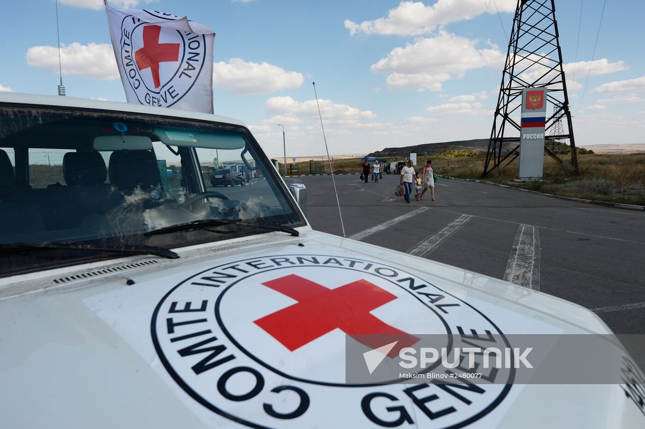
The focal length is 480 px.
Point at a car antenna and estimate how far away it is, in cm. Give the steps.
Pixel: (330, 161)
Endpoints: (313, 82), (345, 236)
Size in the image = √((345 - 313)² + (236 - 82)²) = 157 px
True size ≈ 62.8 cm
Distance = focal length × true size / size in the image = 480 × 62.8 / 157 = 192.0 cm
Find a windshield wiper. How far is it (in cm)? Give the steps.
Pixel: (220, 223)
Endpoints: (143, 233), (295, 229)
Size in the image = √((295 - 143)² + (233 - 229)²) = 152 px
True size ≈ 47.1 cm
Distance = focal length × true size / size in the image = 480 × 47.1 / 152 = 148.7 cm
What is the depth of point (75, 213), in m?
1.350
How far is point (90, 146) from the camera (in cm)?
147.9
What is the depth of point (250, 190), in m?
1.746
